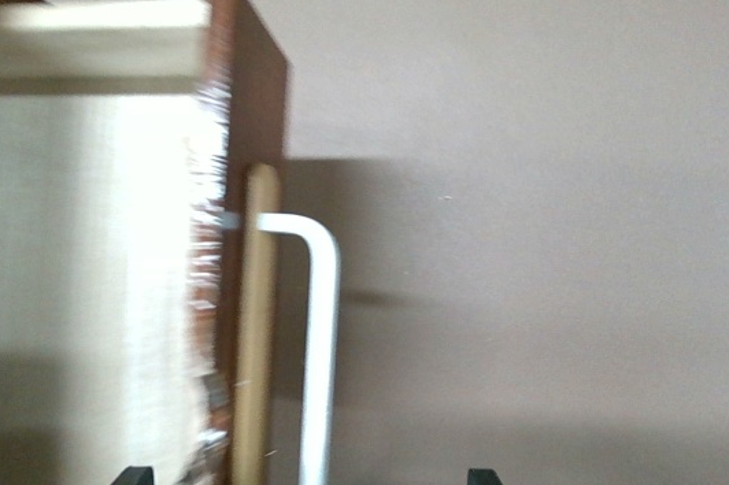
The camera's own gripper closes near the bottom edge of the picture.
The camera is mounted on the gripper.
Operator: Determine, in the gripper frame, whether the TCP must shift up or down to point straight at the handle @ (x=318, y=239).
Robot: Up.
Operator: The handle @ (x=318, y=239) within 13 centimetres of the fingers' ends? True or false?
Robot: True.
